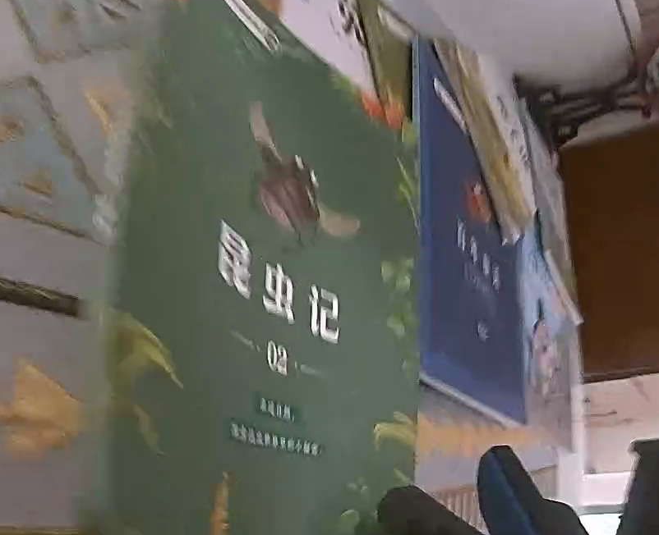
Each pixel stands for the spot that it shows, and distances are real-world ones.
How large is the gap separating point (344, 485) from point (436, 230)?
0.138 m

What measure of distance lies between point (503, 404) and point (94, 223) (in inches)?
9.87

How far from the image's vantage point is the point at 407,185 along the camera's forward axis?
23.4 centimetres

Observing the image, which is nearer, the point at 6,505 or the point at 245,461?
the point at 6,505

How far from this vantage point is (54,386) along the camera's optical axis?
102 mm

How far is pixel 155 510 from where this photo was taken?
0.104 meters

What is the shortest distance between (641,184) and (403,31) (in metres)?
0.516

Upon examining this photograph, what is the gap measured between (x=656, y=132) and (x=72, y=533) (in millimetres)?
806

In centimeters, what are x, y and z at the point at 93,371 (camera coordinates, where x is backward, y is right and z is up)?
(-10.8, -5.6, -2.3)

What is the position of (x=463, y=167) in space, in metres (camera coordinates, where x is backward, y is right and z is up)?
(-0.308, 0.084, 0.064)

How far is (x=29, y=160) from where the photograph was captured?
108 millimetres

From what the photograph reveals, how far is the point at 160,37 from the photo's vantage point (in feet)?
0.459

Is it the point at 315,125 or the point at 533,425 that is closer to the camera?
the point at 315,125

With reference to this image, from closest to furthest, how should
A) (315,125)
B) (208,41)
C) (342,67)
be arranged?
(208,41)
(315,125)
(342,67)

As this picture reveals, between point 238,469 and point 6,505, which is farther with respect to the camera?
point 238,469

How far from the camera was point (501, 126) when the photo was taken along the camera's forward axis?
0.426m

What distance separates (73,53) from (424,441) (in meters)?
0.211

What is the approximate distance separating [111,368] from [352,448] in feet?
0.305

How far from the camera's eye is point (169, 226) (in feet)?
0.421

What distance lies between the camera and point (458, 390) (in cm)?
23.3

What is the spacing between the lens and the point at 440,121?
29.4cm

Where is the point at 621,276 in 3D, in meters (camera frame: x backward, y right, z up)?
(-0.605, 0.394, -0.003)

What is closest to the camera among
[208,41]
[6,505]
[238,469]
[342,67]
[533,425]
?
[6,505]
